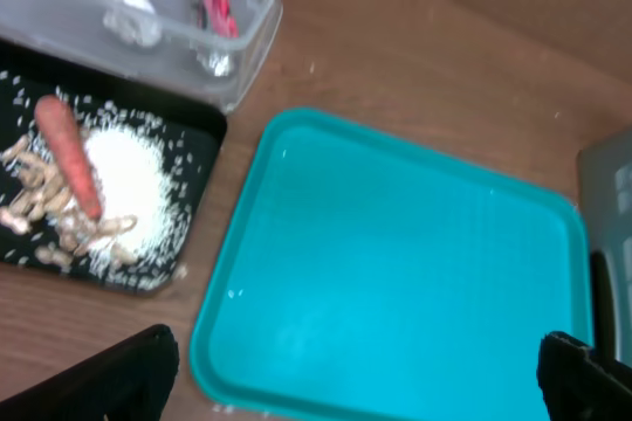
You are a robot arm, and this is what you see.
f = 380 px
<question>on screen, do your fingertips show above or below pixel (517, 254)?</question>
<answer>below</answer>
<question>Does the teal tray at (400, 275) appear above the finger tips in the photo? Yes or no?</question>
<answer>yes</answer>
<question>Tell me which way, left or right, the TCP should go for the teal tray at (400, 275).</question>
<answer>right</answer>
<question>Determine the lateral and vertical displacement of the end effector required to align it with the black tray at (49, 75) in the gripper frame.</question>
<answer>left 292 millimeters / up 31 millimeters</answer>
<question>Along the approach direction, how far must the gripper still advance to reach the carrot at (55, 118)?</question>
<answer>260 millimeters</answer>
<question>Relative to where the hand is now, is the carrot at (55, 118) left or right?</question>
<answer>left</answer>
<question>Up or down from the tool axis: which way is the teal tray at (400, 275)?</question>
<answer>down</answer>
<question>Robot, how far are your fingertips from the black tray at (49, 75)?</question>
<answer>423 millimeters</answer>
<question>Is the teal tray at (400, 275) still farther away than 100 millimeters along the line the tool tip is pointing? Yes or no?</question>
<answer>yes</answer>
